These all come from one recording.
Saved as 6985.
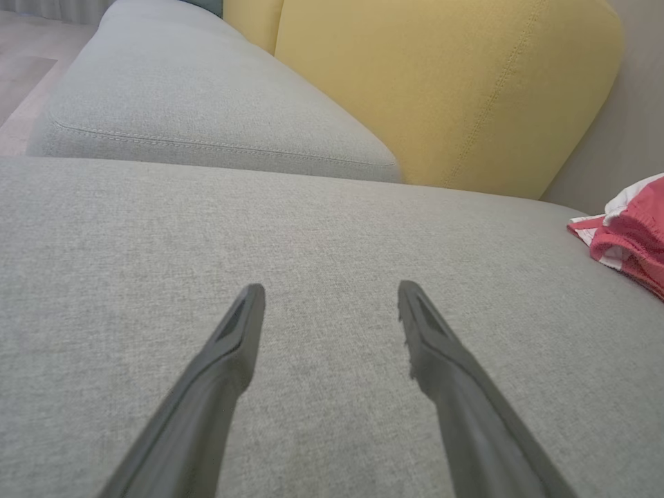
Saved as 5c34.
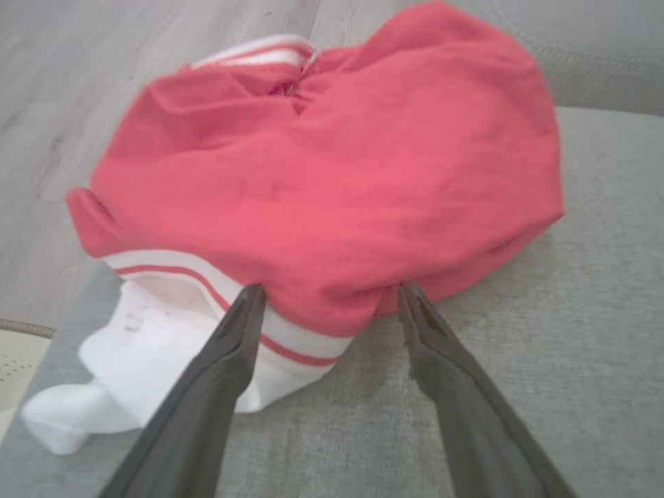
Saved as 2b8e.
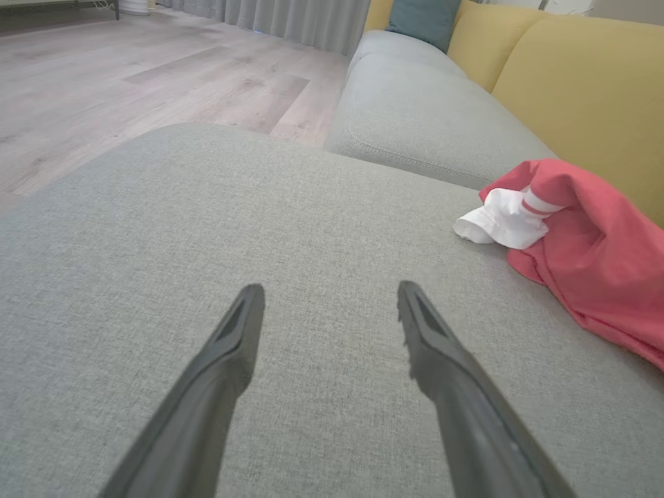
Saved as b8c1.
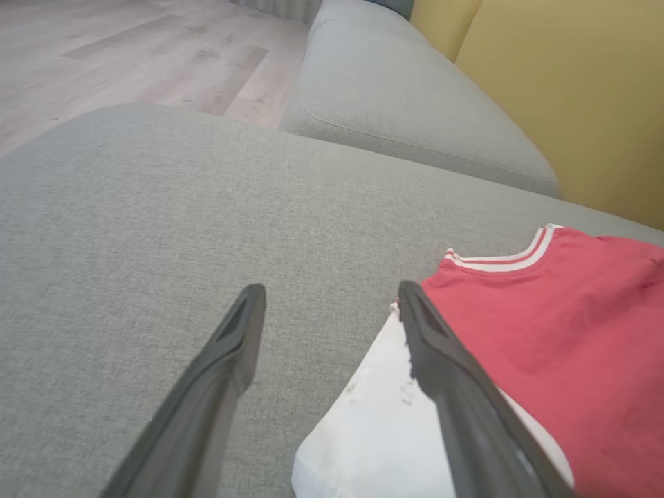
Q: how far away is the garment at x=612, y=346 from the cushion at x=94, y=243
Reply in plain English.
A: As the crow flies, the cushion at x=94, y=243 to the garment at x=612, y=346 is 14.0 inches.
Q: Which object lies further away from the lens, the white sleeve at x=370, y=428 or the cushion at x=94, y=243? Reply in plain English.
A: Of the white sleeve at x=370, y=428 and the cushion at x=94, y=243, the one farther from the camera is the cushion.
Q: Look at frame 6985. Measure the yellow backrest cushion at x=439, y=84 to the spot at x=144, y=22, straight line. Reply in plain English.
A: distance from the yellow backrest cushion at x=439, y=84 to the spot at x=144, y=22 is roughly 35.4 inches
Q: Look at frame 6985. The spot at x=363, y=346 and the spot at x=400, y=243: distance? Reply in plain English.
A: The vector from the spot at x=363, y=346 to the spot at x=400, y=243 has a length of 4.4 inches.
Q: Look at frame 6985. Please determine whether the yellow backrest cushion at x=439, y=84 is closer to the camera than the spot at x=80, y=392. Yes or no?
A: No.
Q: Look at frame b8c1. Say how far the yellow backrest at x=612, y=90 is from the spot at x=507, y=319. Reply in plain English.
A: As the crow flies, the yellow backrest at x=612, y=90 to the spot at x=507, y=319 is 27.3 inches.
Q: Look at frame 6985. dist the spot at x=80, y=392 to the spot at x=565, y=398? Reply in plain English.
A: distance from the spot at x=80, y=392 to the spot at x=565, y=398 is roughly 8.6 inches
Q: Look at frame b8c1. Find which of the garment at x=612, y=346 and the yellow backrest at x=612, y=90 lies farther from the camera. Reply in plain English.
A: Measured from the camera, the farther of the garment at x=612, y=346 and the yellow backrest at x=612, y=90 is the yellow backrest.
